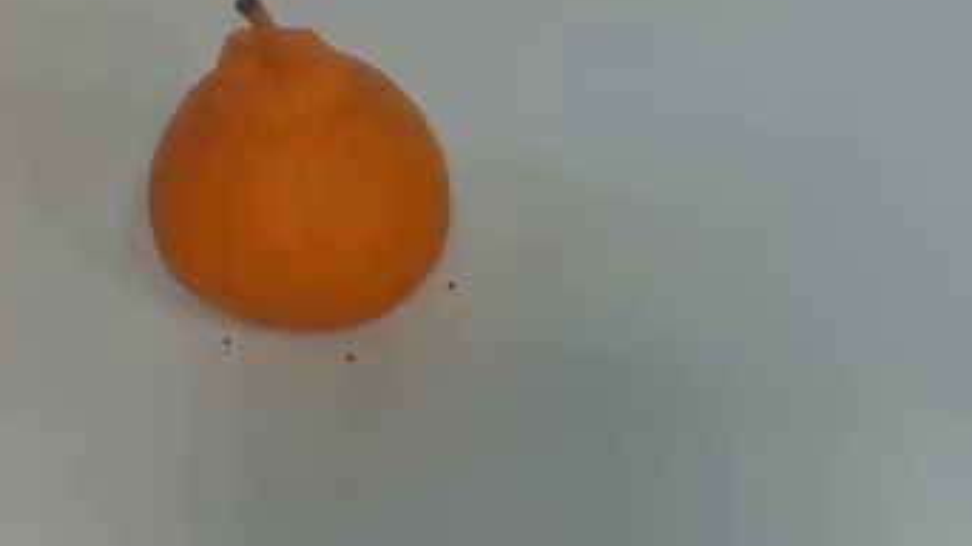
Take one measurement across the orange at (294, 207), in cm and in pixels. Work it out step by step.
Actual size: about 7.6 cm
Opposite edges: (234, 316), (374, 66)
Size in the image = sqrt((374 - 234)^2 + (316 - 66)^2) = 287 px
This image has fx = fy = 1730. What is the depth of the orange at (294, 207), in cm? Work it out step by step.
Depth = focal length * actual size / size in the image = 1730 * 7.6 / 287 = 45.8 cm
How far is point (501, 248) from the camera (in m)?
0.510
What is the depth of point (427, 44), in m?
0.567
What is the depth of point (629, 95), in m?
0.551
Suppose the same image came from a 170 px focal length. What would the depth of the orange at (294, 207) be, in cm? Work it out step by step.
Depth = focal length * actual size / size in the image = 170 * 7.6 / 287 = 4.5 cm
